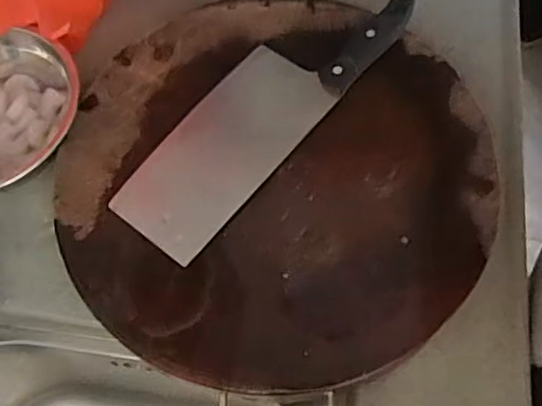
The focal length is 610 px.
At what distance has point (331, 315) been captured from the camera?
413mm

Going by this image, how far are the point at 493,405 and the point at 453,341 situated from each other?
0.049m

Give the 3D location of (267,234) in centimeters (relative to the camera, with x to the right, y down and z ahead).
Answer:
(-0.3, 2.3, 43.3)

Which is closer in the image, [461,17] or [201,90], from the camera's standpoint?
[201,90]

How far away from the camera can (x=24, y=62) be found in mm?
551

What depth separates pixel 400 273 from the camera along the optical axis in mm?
422

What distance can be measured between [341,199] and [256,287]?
9.1 cm

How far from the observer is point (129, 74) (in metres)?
0.502

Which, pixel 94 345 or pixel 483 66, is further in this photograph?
pixel 483 66

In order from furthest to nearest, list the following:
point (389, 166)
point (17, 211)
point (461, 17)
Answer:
point (461, 17) → point (17, 211) → point (389, 166)

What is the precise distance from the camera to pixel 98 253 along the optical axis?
1.415 ft

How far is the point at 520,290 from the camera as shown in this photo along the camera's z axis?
449 millimetres

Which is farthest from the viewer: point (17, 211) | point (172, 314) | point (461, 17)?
point (461, 17)

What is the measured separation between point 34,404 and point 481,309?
0.441 meters

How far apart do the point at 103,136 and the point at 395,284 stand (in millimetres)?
253

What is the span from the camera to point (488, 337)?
439mm

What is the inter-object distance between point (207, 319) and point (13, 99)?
268mm

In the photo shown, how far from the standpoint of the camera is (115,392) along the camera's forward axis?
1.985 feet

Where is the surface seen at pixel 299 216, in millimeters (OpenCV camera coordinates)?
(21, 10, 439)

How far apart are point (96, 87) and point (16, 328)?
8.08 inches

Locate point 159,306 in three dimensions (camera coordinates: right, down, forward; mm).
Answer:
(-76, 70, 409)

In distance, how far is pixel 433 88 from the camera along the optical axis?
487 mm

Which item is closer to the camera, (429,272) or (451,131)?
(429,272)
